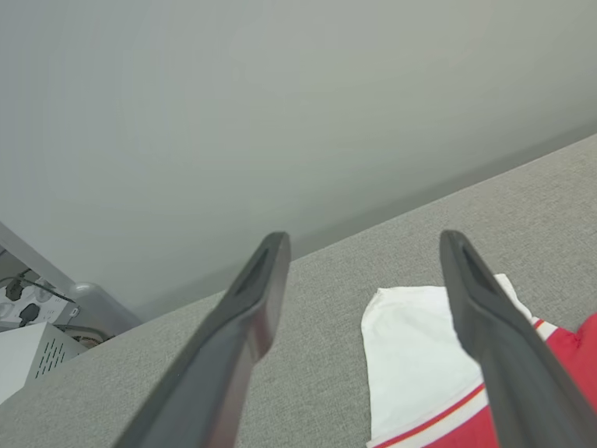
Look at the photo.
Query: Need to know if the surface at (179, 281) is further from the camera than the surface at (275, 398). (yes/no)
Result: Yes.
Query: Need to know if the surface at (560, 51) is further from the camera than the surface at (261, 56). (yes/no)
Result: Yes.
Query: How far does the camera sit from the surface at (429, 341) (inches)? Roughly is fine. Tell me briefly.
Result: 12 inches.
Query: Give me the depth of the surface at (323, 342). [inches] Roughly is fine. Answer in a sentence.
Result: Its depth is about 13 inches.
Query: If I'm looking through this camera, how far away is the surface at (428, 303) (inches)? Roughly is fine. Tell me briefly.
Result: Around 12 inches.
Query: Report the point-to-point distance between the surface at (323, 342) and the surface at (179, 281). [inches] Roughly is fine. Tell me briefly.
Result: Just about 16 inches.
